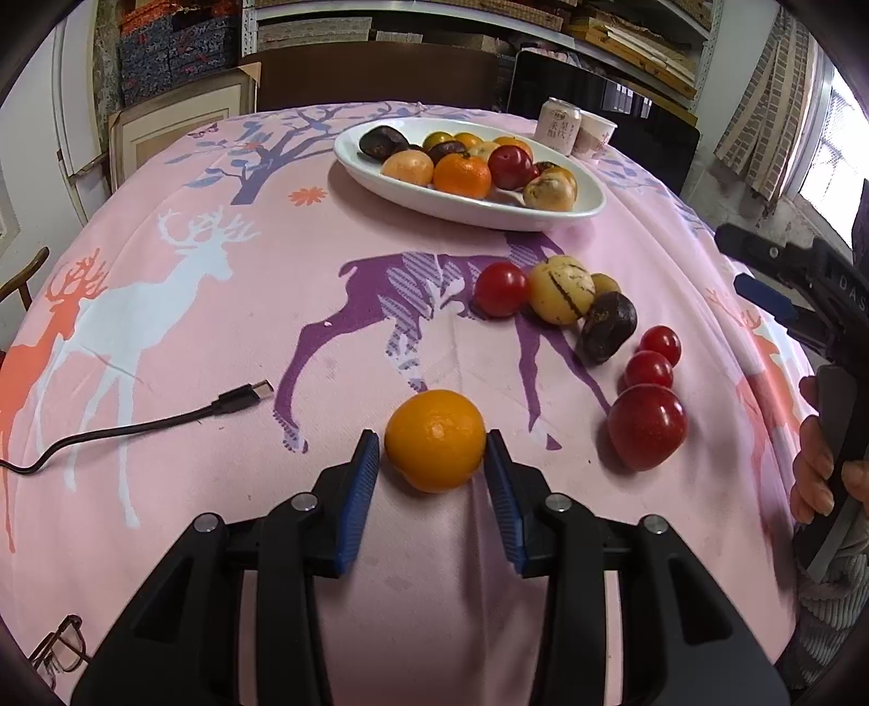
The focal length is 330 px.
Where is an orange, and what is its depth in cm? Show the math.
Pixel: (435, 435)
Opposite edges: (400, 471), (475, 406)
Size in pixels = sqrt((475 - 400)^2 + (471 - 406)^2) = 99 px
Real size ≈ 3.3 cm
Depth = focal length * real size / size in pixels = 330 * 3.3 / 99 = 11.0 cm
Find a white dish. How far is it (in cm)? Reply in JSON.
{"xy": [502, 216], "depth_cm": 19.8}
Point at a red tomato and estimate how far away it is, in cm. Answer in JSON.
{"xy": [647, 422], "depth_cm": 11.8}
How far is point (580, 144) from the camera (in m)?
0.425
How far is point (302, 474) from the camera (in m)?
0.119
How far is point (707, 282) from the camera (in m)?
0.245
